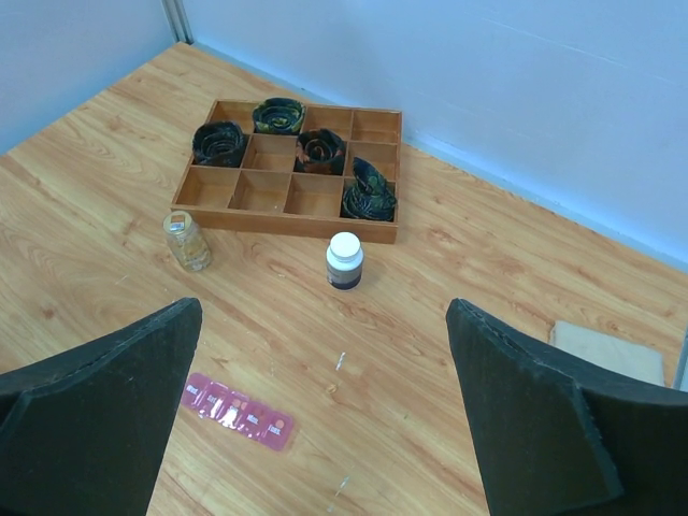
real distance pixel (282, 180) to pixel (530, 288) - 41.9 centimeters
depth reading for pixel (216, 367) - 54.9 centimeters
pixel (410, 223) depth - 67.8 centimeters
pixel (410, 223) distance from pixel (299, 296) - 21.7 centimeters
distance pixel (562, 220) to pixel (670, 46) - 27.5 centimeters
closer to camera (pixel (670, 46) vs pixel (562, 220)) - pixel (670, 46)
